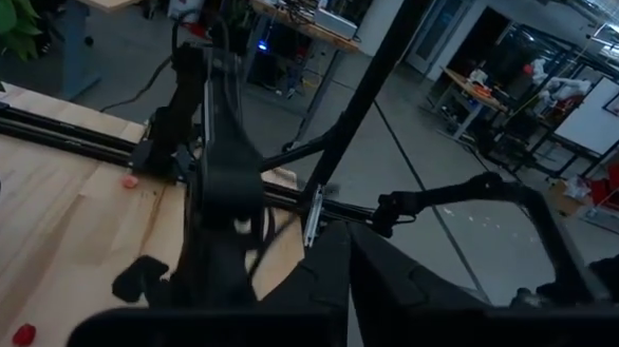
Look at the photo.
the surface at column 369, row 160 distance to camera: 3.6 m
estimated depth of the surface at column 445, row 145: 5.2 m
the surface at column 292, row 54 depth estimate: 3.4 m
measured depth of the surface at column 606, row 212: 5.1 m
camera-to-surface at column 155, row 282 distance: 0.4 m
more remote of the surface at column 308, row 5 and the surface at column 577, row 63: the surface at column 577, row 63
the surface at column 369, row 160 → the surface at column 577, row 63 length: 3.7 m
